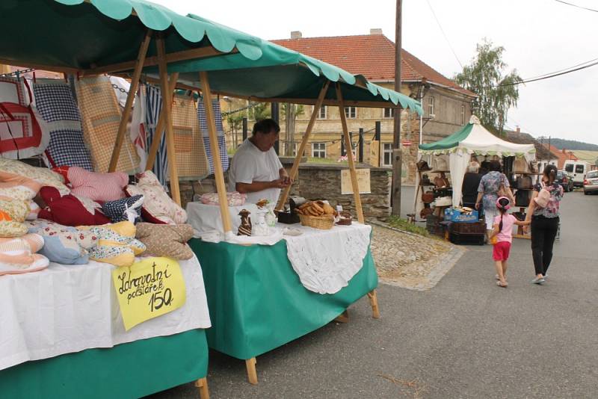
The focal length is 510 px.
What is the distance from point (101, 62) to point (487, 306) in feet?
15.8

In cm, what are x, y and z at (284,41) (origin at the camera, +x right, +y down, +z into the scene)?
(-96, -1038, 3378)

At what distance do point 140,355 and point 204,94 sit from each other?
72.8 inches

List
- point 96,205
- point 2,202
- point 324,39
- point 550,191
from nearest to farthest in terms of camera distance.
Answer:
point 2,202, point 96,205, point 550,191, point 324,39

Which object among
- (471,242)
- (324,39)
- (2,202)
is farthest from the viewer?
(324,39)

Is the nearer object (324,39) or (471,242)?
(471,242)

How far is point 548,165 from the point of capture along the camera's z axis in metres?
7.06

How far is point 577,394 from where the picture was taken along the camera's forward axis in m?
3.65

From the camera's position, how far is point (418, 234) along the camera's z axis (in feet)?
36.5

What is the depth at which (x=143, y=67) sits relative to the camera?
438 cm

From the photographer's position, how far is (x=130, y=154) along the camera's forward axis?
4.78 meters

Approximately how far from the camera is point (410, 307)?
5.75m

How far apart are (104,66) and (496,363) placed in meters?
4.16

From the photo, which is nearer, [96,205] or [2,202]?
[2,202]

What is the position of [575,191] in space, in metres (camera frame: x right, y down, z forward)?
(20.12, -0.57, 37.47)

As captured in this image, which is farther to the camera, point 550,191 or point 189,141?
point 550,191

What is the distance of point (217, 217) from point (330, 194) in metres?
8.25

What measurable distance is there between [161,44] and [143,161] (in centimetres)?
147

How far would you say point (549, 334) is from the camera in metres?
4.96

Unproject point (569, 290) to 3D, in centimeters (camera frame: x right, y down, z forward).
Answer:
(361, 121, 685)

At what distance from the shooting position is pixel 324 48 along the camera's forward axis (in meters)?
32.2

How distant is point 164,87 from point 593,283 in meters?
6.56

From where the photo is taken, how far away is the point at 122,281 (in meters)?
2.85
